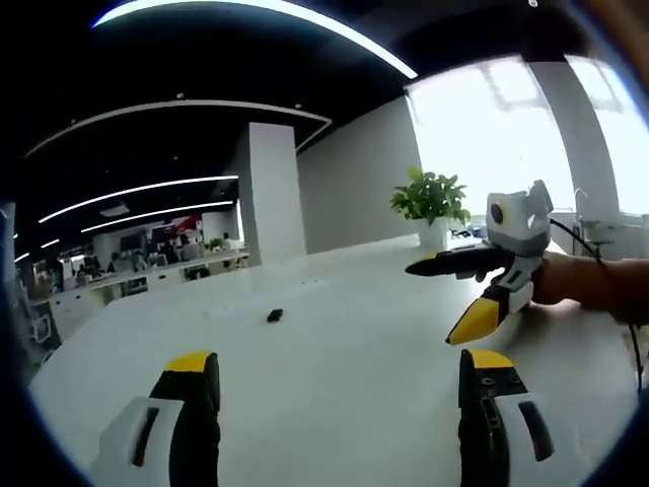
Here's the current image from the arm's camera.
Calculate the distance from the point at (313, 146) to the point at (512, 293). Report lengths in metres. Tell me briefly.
About 3.82 m, straight-line.
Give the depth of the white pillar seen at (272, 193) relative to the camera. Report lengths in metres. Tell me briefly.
Depth: 2.51 m.
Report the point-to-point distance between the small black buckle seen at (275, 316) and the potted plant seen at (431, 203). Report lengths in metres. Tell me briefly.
Somewhere around 0.76 m.
